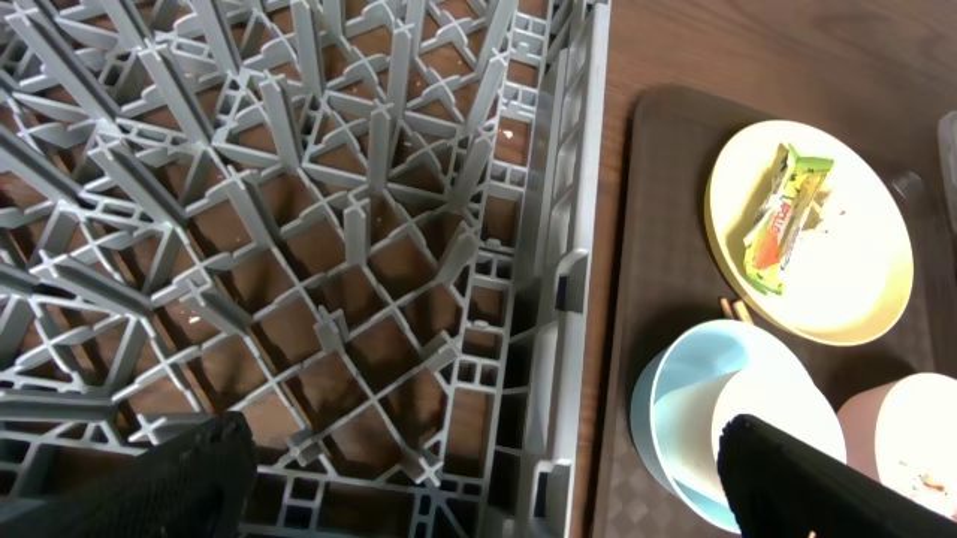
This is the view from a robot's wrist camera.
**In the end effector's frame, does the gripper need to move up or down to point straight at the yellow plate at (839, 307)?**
down

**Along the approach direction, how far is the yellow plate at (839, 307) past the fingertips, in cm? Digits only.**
25.3

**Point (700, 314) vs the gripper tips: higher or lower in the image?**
higher

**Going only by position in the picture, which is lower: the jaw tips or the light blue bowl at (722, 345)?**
the jaw tips

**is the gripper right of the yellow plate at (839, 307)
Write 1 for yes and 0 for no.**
0

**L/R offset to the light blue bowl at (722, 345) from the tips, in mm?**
right: 155

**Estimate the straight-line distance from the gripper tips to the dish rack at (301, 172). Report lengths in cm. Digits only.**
25.3

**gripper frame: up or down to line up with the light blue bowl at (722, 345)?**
down

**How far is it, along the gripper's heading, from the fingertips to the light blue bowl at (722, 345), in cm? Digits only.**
18.8

